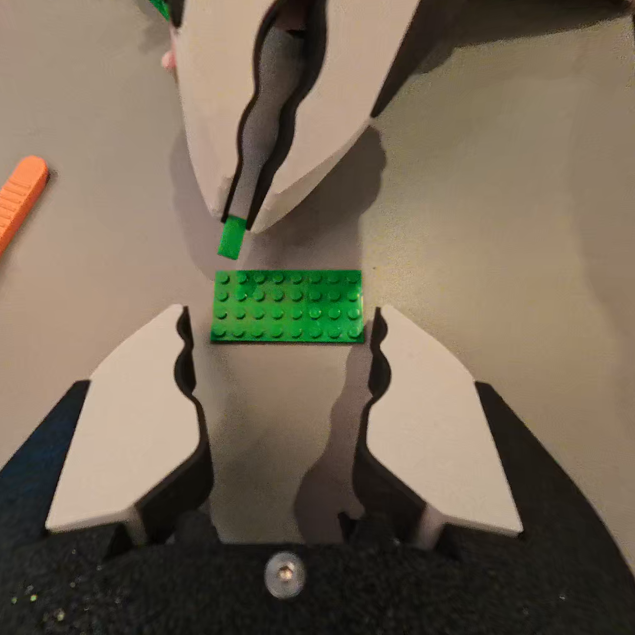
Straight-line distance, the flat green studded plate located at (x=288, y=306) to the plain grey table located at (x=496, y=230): 0.099 m.
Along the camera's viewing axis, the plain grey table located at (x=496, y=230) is 0.168 m out.
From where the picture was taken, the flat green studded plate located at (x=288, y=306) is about 0.151 m away.
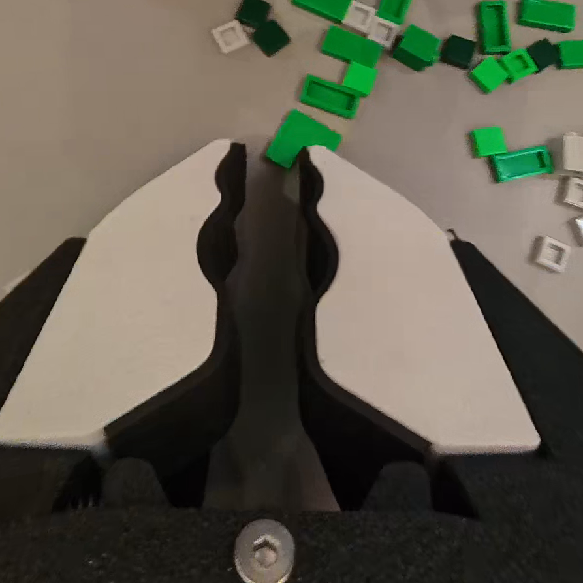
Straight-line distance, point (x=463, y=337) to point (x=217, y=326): 0.036 m.
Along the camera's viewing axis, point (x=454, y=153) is 0.147 m out.
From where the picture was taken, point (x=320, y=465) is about 0.146 m away.
